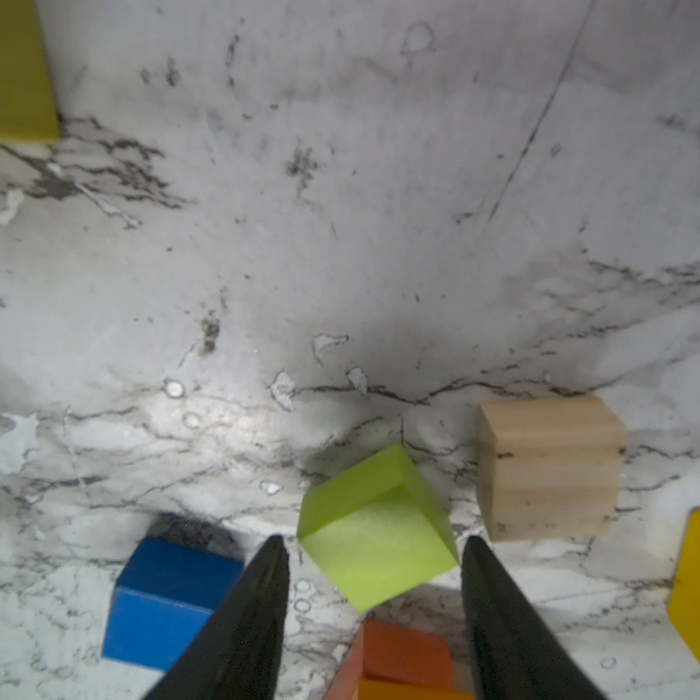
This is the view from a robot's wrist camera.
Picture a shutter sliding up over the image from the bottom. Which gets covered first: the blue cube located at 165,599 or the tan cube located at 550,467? the blue cube
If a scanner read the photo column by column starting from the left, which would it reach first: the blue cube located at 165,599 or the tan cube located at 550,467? the blue cube
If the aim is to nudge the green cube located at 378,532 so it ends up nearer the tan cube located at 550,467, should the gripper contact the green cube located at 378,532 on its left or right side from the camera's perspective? left
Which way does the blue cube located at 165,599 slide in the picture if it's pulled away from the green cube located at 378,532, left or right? left
